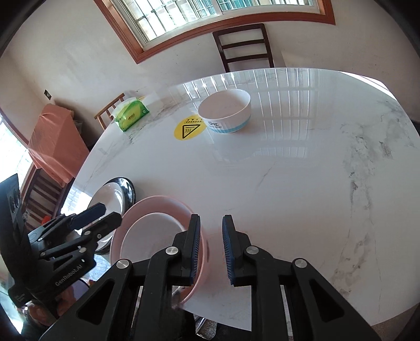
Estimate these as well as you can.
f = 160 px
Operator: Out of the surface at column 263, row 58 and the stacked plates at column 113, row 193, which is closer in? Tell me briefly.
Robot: Pretty sure it's the stacked plates at column 113, row 193.
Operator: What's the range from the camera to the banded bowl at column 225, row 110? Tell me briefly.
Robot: 35.7 centimetres or so.
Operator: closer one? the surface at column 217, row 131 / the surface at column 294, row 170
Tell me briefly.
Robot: The surface at column 294, row 170 is the nearer one.
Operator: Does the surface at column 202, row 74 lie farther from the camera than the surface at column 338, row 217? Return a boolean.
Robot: true
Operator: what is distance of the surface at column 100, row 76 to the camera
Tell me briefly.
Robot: The depth is 112.5 centimetres.
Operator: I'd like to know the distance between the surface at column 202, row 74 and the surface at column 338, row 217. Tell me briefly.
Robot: Looks like 125.6 centimetres.
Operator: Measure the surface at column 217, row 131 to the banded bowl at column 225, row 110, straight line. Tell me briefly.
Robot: I get 7.8 centimetres.
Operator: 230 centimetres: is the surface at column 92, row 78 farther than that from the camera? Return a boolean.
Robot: false
